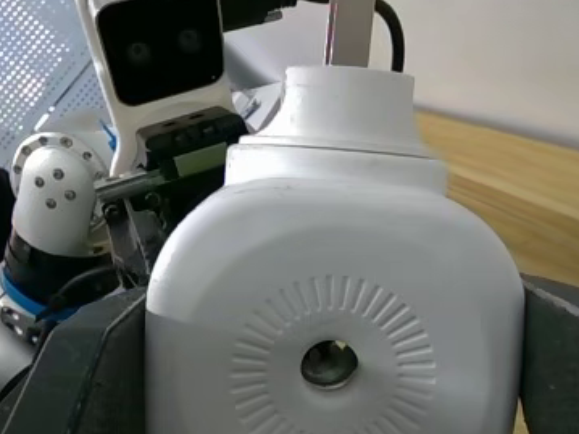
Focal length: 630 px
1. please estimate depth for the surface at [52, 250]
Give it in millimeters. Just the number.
333
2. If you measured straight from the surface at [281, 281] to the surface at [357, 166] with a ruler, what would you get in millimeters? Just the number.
21
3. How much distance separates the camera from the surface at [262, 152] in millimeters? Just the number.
101
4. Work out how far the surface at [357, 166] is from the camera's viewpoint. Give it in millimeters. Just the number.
96
